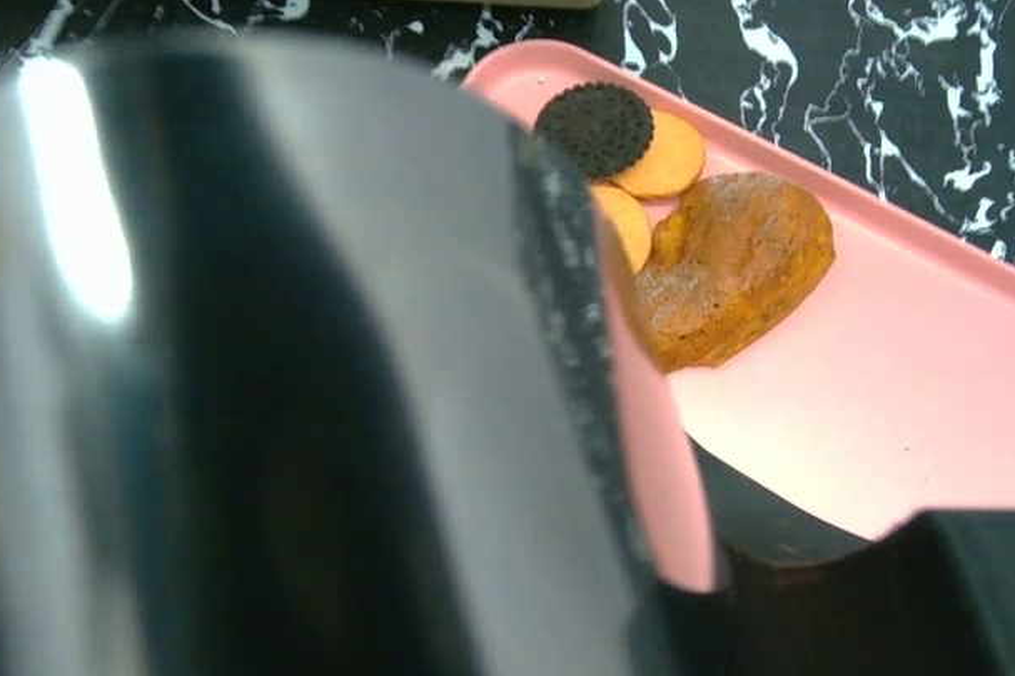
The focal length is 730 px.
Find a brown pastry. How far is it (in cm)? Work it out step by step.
Pixel: (745, 251)
Edge pixels: (648, 315), (816, 199)
Apparent size = √((816 - 648)² + (315 - 199)²) = 204 px
Physical size ≈ 7.7 cm
Depth = focal length × physical size / apparent size = 730 × 7.7 / 204 = 27.6 cm
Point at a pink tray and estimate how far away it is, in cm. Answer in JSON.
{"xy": [947, 388], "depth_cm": 27.6}
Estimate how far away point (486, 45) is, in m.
0.32
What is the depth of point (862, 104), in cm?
31.8
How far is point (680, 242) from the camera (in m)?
0.28
